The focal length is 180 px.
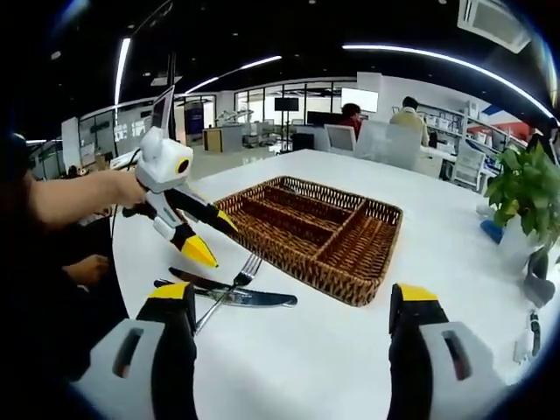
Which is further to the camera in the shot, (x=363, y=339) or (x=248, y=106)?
(x=248, y=106)

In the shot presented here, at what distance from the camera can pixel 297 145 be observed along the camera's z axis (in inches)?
168.77

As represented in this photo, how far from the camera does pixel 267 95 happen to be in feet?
17.456

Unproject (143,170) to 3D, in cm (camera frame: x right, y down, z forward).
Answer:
(-17.6, -4.0, 16.9)

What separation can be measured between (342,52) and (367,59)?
72.5 centimetres

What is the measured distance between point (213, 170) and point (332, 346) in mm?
3684

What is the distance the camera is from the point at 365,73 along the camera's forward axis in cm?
387.5

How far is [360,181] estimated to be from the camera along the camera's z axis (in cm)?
67.1

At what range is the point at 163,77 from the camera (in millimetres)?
3192

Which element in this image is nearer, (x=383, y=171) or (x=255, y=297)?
(x=255, y=297)

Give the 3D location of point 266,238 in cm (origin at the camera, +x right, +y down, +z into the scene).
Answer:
(-3.6, 5.4, 28.1)

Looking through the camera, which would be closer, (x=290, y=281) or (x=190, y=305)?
(x=190, y=305)

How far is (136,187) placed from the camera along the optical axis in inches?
6.95

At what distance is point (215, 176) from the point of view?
0.692 m

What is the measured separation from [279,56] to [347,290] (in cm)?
495.4

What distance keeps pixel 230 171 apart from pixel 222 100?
6201mm

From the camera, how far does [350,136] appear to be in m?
1.666

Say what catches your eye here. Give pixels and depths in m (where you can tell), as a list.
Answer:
- potted green plant (521, 192)
- fork (235, 280): 0.255 m
- empty brown wicker basket (315, 232): 0.325 m
